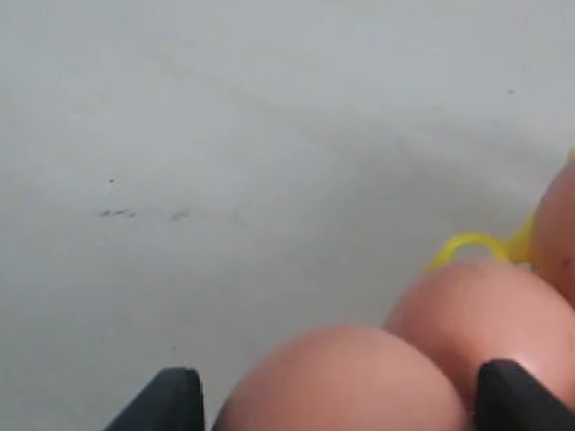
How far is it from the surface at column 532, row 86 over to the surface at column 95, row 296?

17 cm

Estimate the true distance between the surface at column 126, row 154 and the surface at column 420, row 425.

23 cm

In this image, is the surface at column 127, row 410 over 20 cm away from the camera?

no

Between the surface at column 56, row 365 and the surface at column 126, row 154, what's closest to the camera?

the surface at column 56, row 365

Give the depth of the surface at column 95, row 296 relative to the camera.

26 cm

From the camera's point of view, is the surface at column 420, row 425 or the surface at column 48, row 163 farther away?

the surface at column 48, row 163

